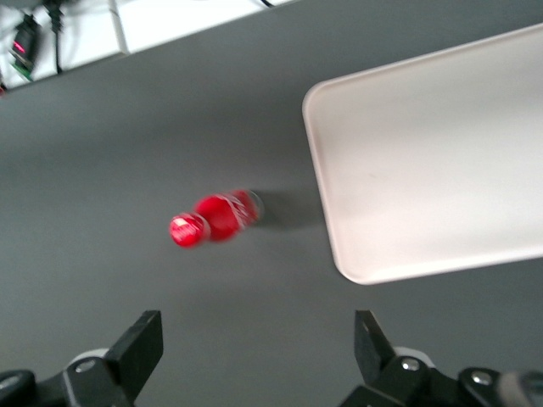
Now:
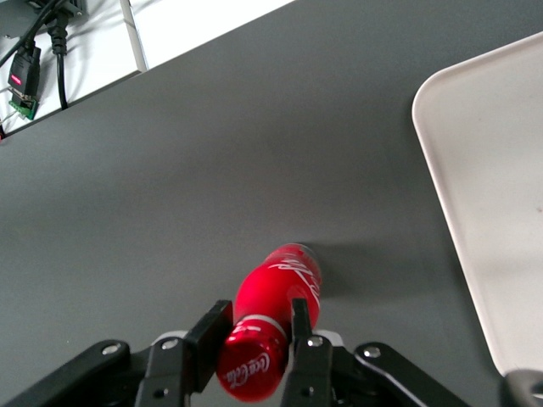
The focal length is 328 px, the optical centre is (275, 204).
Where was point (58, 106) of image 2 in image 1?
[54, 72]
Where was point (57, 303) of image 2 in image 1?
[52, 223]
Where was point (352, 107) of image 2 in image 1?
[270, 100]
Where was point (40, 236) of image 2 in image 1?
[38, 173]
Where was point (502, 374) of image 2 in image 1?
[342, 273]
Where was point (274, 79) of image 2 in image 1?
[220, 73]
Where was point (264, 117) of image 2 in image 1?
[211, 100]
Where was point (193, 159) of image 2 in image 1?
[159, 125]
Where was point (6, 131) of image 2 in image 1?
[8, 87]
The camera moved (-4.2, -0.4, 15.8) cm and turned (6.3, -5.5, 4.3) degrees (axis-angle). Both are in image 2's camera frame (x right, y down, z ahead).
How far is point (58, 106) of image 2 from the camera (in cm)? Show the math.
Same point in image 1: (54, 72)
Lens distortion: small
Corrected for the turn = (54, 72) rotated by (-6.3, 5.5, -4.3) degrees = (96, 132)
Shift in x = 96 - 58 = 38 px
Pixels from centre = 96 - 275 = -179 px
Depth = (focal length * move right - pixels from centre * move ahead) / shift = (328 * (-4.2) - (-179) * 15.8) / 38 = (-1377.6 - (-2828.2)) / 38 = 1450.6 / 38 = 38.2 cm
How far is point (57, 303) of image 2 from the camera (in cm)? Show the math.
Same point in image 1: (52, 223)
Lens distortion: small
Corrected for the turn = (52, 223) rotated by (-6.3, 5.5, -4.3) degrees = (96, 272)
Shift in x = 96 - 57 = 39 px
Pixels from centre = 96 - 275 = -179 px
Depth = (focal length * move right - pixels from centre * move ahead) / shift = (328 * (-4.2) - (-179) * 15.8) / 39 = (-1377.6 - (-2828.2)) / 39 = 1450.6 / 39 = 37.2 cm
